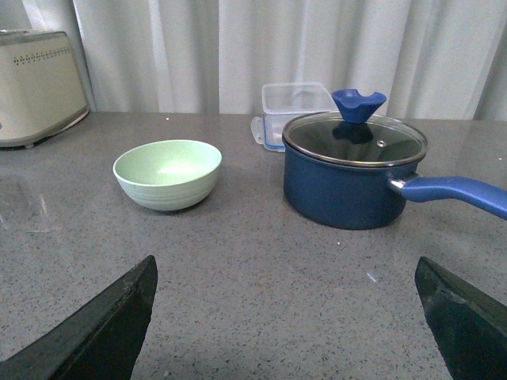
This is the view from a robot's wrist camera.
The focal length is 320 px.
Sorting the image centre and the long blue handle by x ascending, which comes first, the centre or the object?
A. the centre B. the object
A. the centre
After a vertical flip (top swapped with bottom), which half of the image would the long blue handle be in, right or left?
A. right B. left
A. right
